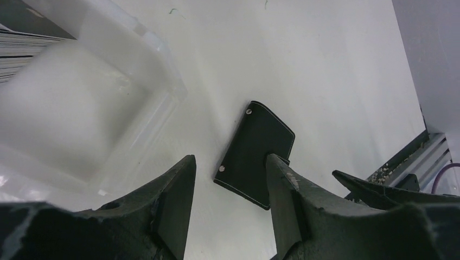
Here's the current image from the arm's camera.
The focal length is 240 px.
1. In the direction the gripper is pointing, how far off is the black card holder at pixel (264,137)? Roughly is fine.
The black card holder at pixel (264,137): 3 inches.
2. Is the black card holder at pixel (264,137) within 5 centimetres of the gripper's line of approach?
No
